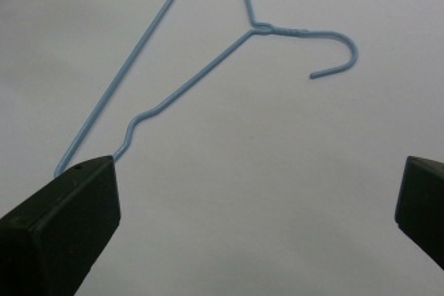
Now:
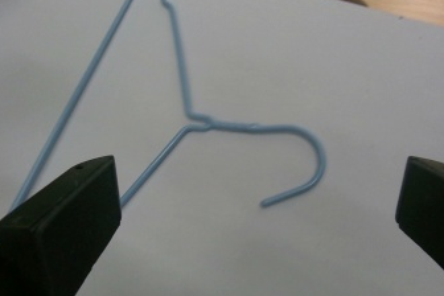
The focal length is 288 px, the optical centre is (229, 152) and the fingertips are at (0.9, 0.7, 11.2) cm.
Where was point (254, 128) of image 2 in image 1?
[304, 33]
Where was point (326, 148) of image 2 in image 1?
[358, 47]
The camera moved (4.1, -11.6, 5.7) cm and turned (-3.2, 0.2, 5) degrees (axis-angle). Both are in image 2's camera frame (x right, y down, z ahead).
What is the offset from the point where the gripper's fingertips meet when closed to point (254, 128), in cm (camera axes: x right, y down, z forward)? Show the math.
Match in image 1: (304, 33)
Lens distortion: small
Without the rotation = (304, 33) rotated by (3.2, -0.2, -5) degrees = (293, 8)
Shift in y = 8 - 128 = -120 px
Pixels from centre = 8 - 152 = -144 px
Depth = (focal length * move down - pixels from centre * move ahead) / shift = (288 * (-11.6) - (-144) * 5.7) / (-120) = (-3340.8 - (-820.8)) / (-120) = -2520 / (-120) = 21.0 cm
Right of the camera = (x - centre x) * depth / focal length = (254 - 229) * 21.0 / 288 = 1.8 cm
Down from the camera = (y - centre y) * depth / focal length = (128 - 152) * 21.0 / 288 = -1.8 cm
Offset = (right, down, depth) - fingertips = (1.8, -1.8, 21.0) - (0.9, 0.7, 11.2) = (0.9, -2.5, 9.8) cm
Between the fingers? no
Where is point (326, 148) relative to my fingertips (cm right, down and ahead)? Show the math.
Match in image 1: (358, 47)
Lens distortion: small
Without the rotation = (358, 47) rotated by (3.2, -0.2, -5) degrees = (349, 17)
Shift in y = 17 - 148 = -131 px
Pixels from centre = 17 - 152 = -135 px
Depth = (focal length * move down - pixels from centre * move ahead) / shift = (288 * (-11.6) - (-135) * 5.7) / (-131) = (-3340.8 - (-769.5)) / (-131) = -2571.3 / (-131) = 19.6 cm
Right of the camera = (x - centre x) * depth / focal length = (326 - 229) * 19.6 / 288 = 6.6 cm
Down from the camera = (y - centre y) * depth / focal length = (148 - 152) * 19.6 / 288 = -0.3 cm
Offset = (right, down, depth) - fingertips = (6.6, -0.3, 19.6) - (0.9, 0.7, 11.2) = (5.7, -1.0, 8.4) cm
Between the fingers? no
